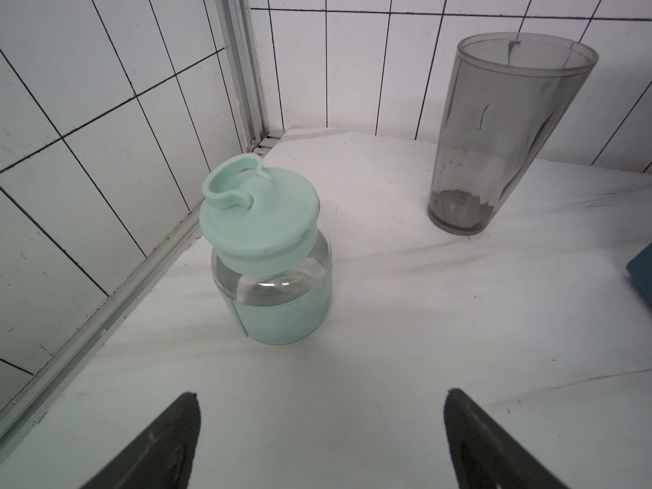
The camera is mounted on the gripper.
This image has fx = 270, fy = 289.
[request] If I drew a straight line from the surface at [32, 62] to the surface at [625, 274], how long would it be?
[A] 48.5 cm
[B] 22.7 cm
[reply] [A] 48.5 cm
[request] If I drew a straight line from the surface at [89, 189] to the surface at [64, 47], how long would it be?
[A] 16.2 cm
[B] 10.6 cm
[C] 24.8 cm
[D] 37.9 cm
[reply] [B] 10.6 cm
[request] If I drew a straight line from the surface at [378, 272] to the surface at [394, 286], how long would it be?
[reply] 1.7 cm.
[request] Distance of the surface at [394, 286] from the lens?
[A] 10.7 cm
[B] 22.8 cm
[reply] [B] 22.8 cm
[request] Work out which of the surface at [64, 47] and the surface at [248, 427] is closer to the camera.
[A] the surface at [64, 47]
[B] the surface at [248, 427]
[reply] [B] the surface at [248, 427]
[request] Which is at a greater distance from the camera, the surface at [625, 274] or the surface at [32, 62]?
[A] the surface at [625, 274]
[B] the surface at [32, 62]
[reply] [A] the surface at [625, 274]
